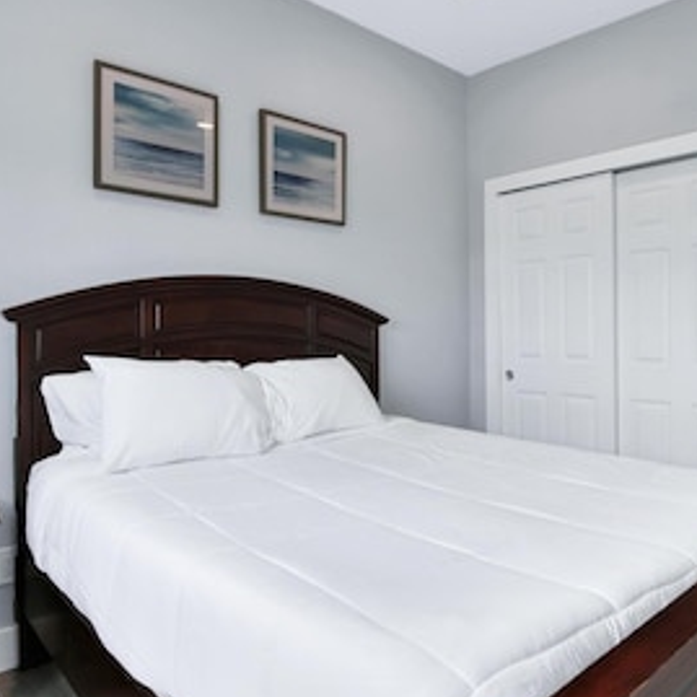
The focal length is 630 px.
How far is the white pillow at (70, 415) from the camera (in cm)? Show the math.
Edge pixels: (73, 372), (73, 448)
Physical span: about 28.1 cm
Span in pixels = 448 - 372 = 76 px
Distance from the camera = focal length * physical span / span in pixels = 630 * 28.1 / 76 = 232.9 cm
